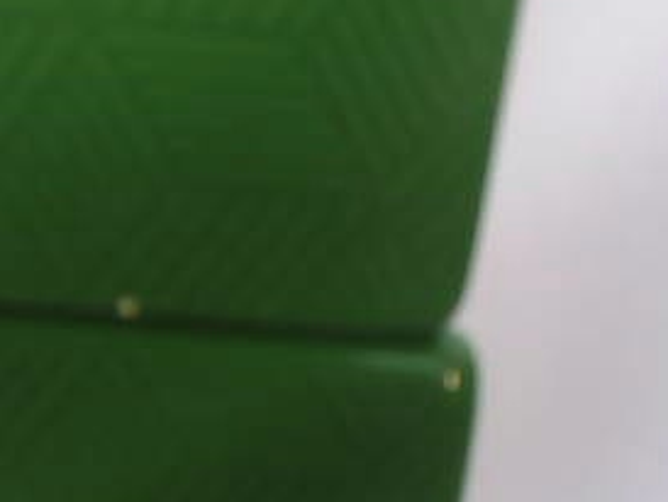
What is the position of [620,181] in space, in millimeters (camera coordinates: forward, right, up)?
(111, 28, 7)

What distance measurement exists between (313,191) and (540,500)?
0.073 m

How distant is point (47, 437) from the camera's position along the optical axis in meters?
0.065

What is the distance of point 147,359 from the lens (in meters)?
0.064

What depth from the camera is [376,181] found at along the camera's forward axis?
61 mm

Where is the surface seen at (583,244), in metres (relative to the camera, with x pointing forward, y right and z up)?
(0.113, 0.025, 0.001)

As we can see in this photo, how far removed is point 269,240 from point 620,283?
6.2 centimetres

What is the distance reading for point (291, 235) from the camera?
0.203 ft

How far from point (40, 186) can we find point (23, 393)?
1.3cm

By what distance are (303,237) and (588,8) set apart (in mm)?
55

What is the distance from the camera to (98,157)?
6.0cm

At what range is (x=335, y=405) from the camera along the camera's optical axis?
65mm

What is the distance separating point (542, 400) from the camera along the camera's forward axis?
118 millimetres

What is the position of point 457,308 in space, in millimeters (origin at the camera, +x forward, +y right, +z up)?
(64, 7, -3)

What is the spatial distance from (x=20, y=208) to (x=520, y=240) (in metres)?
0.063

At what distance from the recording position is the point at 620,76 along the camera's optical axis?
10.8 centimetres

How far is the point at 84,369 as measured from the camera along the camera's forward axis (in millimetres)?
63
